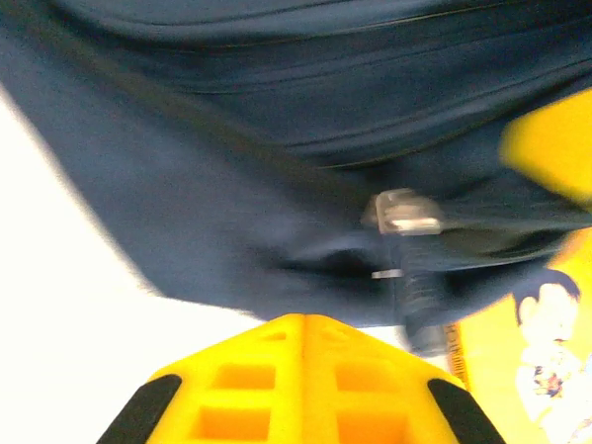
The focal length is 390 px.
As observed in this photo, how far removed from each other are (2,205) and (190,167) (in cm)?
8.4

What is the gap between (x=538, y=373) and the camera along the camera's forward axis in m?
0.216

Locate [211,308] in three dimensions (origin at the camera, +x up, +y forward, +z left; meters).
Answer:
(-0.042, 0.189, 0.041)

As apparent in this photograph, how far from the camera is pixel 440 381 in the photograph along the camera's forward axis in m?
0.064

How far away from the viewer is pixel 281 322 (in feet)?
0.281

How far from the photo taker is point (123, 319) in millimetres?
177

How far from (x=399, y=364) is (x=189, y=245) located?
0.135 meters

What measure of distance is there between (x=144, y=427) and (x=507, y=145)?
0.138 meters

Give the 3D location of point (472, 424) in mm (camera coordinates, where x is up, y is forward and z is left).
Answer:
(-28, 53, -25)

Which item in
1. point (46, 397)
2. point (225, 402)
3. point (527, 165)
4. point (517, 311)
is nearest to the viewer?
point (225, 402)

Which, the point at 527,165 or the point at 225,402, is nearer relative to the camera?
the point at 225,402

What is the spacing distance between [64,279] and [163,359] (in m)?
0.057

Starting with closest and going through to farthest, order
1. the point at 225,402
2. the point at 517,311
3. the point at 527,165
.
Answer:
the point at 225,402 < the point at 527,165 < the point at 517,311

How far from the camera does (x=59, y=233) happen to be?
0.577 feet

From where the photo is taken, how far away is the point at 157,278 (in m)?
0.181

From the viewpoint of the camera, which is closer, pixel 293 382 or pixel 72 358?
pixel 293 382

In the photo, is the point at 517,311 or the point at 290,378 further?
the point at 517,311

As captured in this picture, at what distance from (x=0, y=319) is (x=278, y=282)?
122 millimetres

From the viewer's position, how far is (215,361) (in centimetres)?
7.0

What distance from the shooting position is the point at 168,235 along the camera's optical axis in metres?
0.181

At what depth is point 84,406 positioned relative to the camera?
0.168m

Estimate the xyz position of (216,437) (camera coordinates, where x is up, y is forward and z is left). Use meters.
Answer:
(-0.035, 0.062, 0.013)
